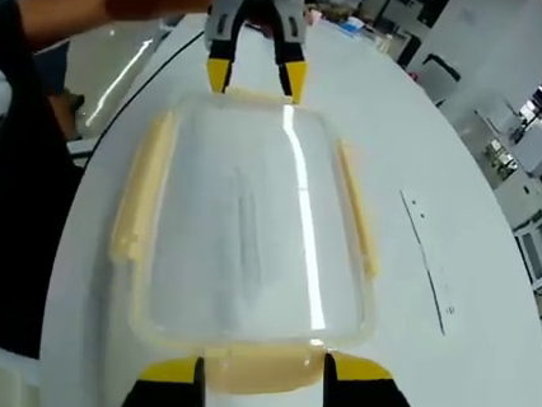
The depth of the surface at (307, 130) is 23.7 cm.
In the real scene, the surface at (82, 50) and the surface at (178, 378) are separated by 333.1 cm, point to point.
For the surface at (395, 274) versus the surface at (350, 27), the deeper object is the surface at (350, 27).
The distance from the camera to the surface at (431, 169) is 63.1 cm.
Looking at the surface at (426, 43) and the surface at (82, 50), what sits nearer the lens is the surface at (82, 50).
